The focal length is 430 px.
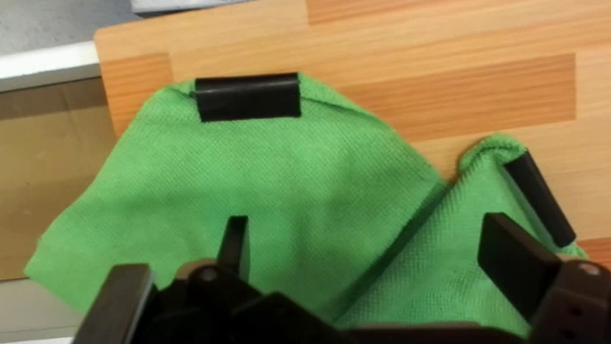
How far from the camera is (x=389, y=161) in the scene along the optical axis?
8.40 inches

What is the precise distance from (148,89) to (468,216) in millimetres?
174

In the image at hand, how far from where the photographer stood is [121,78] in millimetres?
219

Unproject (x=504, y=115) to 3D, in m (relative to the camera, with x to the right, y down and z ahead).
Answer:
(0.097, -0.027, 0.212)

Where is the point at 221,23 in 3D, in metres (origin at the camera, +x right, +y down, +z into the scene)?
(-0.041, -0.073, 0.211)

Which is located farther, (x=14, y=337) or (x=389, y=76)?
(x=14, y=337)

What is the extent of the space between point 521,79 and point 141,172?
19.4 cm

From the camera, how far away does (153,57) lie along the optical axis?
0.22 metres

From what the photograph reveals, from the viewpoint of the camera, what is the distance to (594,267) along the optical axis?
11.7 centimetres

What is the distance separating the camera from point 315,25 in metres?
0.21

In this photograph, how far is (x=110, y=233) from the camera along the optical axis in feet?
0.74

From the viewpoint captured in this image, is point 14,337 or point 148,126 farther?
point 14,337

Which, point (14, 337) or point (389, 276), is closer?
point (389, 276)

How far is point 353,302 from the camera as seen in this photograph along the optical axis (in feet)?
0.74

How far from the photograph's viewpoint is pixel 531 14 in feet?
0.66

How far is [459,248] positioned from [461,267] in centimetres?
1.1

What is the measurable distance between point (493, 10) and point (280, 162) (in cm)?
12.2

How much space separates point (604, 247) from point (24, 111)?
1.251 feet

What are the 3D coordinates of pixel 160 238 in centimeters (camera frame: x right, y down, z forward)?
(-7.6, 3.5, 22.2)

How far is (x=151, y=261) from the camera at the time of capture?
0.733 ft

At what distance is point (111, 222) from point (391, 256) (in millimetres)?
148
